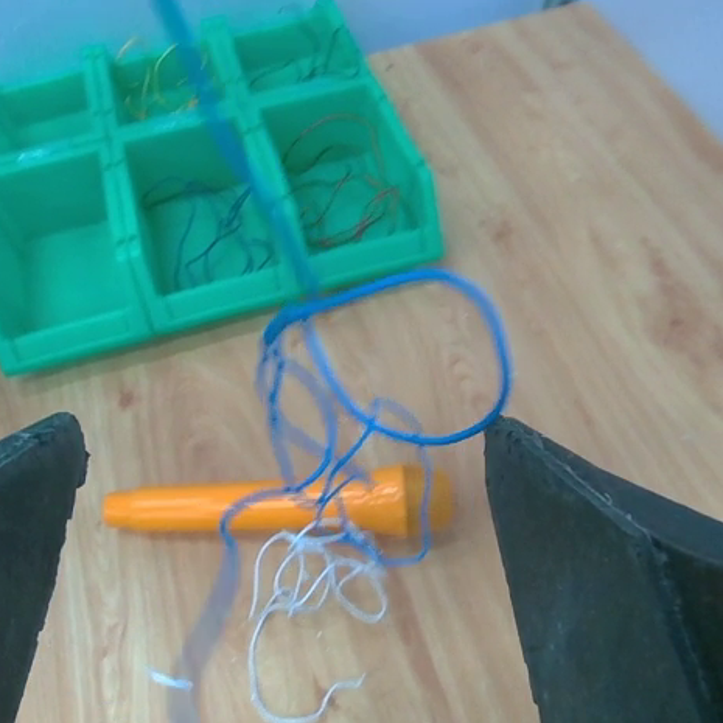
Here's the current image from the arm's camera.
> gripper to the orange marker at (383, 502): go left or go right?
right
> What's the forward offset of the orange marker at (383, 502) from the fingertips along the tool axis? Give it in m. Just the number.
0.116
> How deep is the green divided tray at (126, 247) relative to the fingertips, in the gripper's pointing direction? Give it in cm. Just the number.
30.4
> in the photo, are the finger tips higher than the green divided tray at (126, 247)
no
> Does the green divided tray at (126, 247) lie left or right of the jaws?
left
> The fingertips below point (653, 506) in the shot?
no
